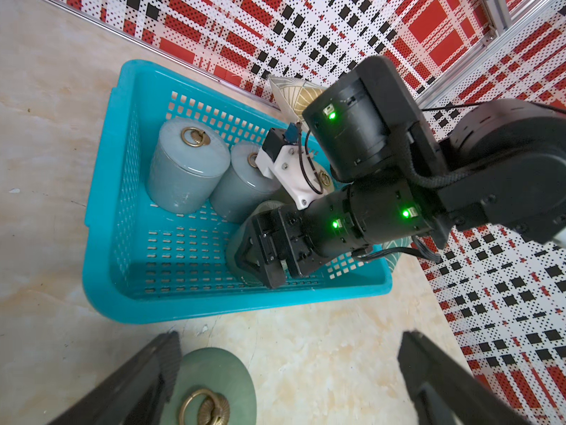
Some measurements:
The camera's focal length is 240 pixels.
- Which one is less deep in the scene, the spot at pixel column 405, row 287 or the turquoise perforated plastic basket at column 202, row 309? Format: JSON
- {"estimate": "turquoise perforated plastic basket at column 202, row 309"}
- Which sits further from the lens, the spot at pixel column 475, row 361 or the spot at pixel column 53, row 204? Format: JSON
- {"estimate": "spot at pixel column 475, row 361"}
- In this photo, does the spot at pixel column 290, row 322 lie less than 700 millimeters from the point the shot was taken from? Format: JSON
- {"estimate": true}
